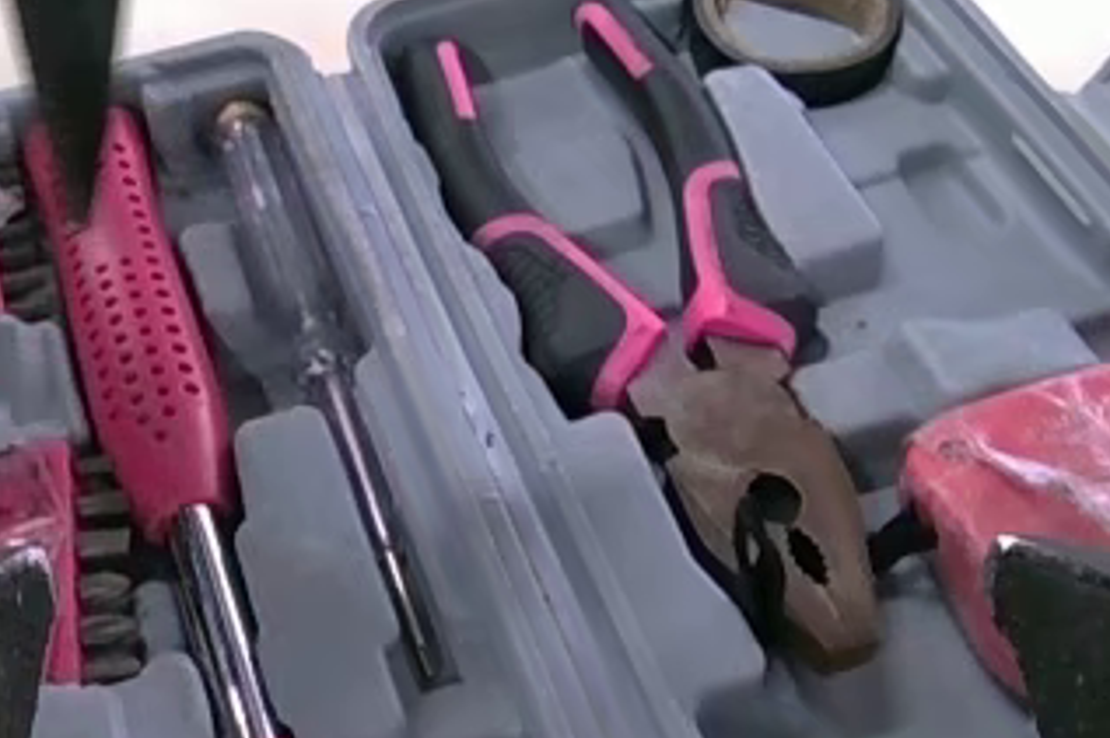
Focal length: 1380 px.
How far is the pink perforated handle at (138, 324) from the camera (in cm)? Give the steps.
True size ≈ 2.2 cm
Edges: (73, 342), (194, 309)
Apparent size = √((194 - 73)² + (342 - 309)²) = 125 px
Depth = focal length × true size / apparent size = 1380 × 2.2 / 125 = 24.3 cm
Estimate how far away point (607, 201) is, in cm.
26.2
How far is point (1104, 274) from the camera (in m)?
0.236
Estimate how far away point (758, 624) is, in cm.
20.2
